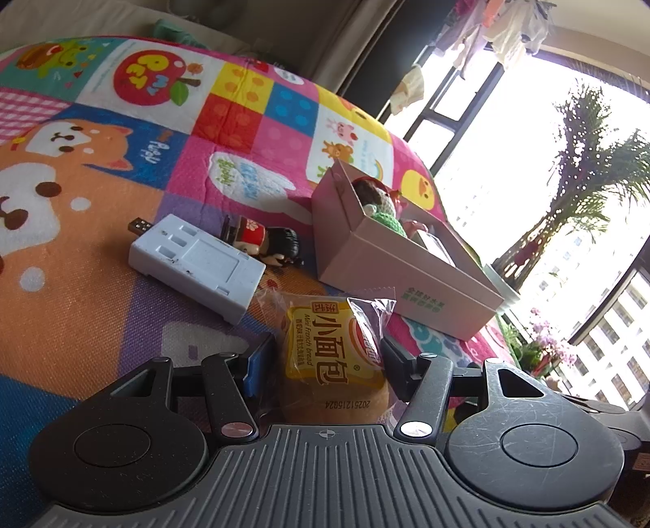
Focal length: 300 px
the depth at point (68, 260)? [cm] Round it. 12 cm.
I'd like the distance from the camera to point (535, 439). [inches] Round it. 2 in.
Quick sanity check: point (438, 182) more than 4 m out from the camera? No.
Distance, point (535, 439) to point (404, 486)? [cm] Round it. 3 cm.
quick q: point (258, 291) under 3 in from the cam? No.
